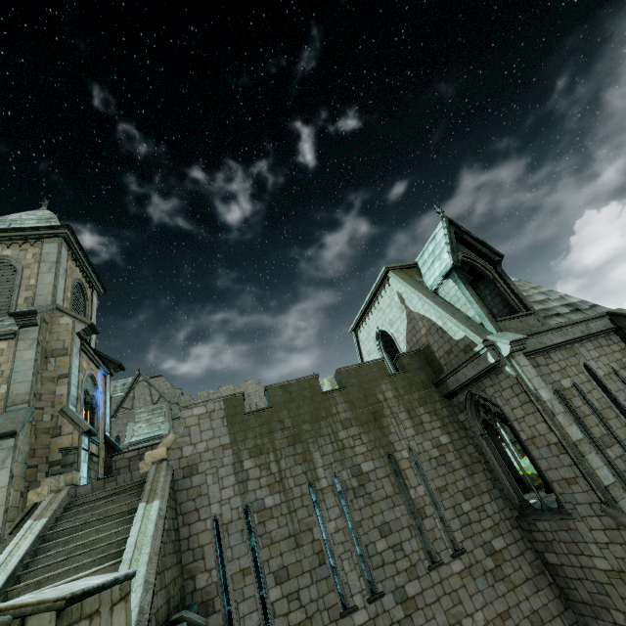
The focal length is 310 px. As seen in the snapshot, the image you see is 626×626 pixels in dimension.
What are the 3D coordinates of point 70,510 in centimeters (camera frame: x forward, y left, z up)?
(895, 692, -563)

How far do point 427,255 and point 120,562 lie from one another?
15.7 metres

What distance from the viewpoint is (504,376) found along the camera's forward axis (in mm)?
11031

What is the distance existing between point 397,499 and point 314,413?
4186mm

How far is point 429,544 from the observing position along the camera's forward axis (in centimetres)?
1060

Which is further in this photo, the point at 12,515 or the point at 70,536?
the point at 12,515

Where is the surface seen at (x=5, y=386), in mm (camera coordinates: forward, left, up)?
(11391, 11195, -2687)

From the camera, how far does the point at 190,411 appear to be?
11.5m

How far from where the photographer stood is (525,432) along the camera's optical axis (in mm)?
10609

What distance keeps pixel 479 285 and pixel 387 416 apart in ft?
25.0

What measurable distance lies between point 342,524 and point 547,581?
712 centimetres

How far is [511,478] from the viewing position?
11742 millimetres

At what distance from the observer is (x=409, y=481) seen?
11.6 m

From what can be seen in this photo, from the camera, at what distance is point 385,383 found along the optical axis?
45.0ft

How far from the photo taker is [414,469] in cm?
1188

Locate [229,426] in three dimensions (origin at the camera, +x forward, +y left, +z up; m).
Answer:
(11.49, 3.07, -4.18)

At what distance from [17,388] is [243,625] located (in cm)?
1097

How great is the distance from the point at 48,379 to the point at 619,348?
75.3ft

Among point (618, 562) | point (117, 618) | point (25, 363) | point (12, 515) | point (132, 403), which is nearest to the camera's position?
point (117, 618)

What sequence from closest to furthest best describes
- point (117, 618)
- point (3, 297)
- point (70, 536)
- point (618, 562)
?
point (117, 618), point (70, 536), point (618, 562), point (3, 297)

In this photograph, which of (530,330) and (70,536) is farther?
(530,330)

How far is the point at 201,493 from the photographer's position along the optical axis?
10188 millimetres

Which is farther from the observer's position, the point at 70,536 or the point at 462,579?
the point at 462,579
